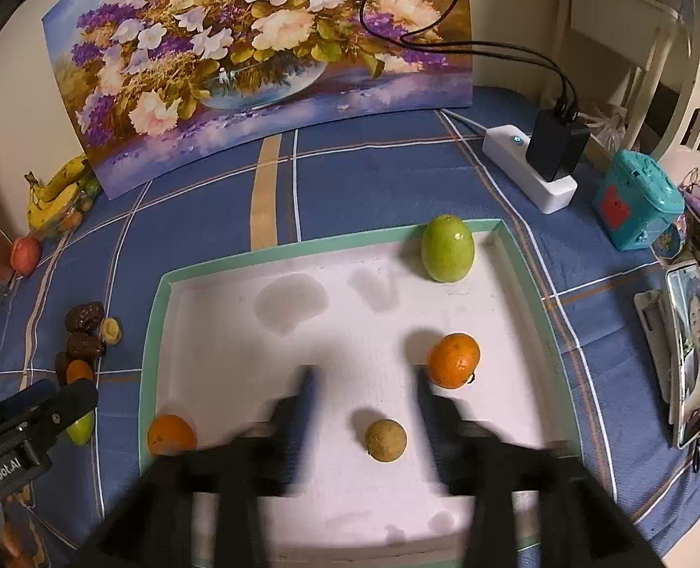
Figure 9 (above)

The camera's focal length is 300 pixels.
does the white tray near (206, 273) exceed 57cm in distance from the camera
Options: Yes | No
No

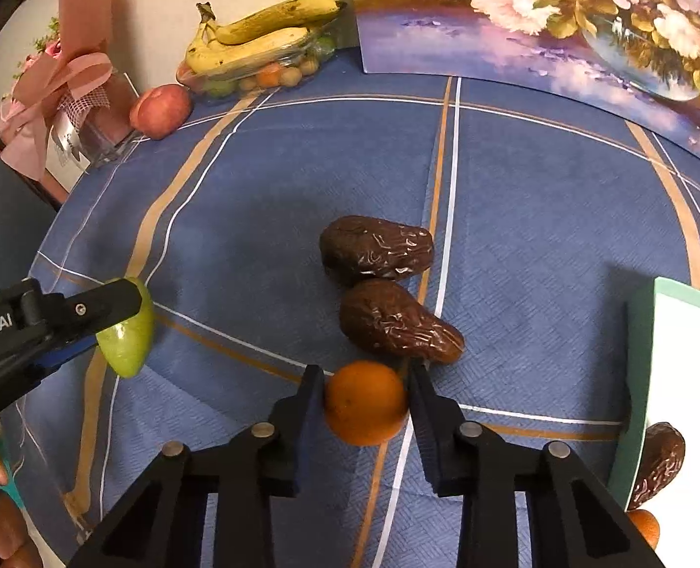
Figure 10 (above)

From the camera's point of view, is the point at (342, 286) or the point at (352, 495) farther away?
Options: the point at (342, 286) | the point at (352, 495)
the point at (342, 286)

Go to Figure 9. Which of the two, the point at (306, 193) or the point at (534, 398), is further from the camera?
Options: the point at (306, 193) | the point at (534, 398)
the point at (306, 193)

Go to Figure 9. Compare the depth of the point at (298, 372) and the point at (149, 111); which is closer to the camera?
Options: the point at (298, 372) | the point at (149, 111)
the point at (298, 372)

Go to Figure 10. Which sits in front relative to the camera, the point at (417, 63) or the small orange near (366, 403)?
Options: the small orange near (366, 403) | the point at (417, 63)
the small orange near (366, 403)

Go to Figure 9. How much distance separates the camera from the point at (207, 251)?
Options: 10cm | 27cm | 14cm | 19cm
27cm

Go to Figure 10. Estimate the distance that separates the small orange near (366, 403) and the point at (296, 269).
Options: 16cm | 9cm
9cm

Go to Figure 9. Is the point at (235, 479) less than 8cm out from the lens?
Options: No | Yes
Yes

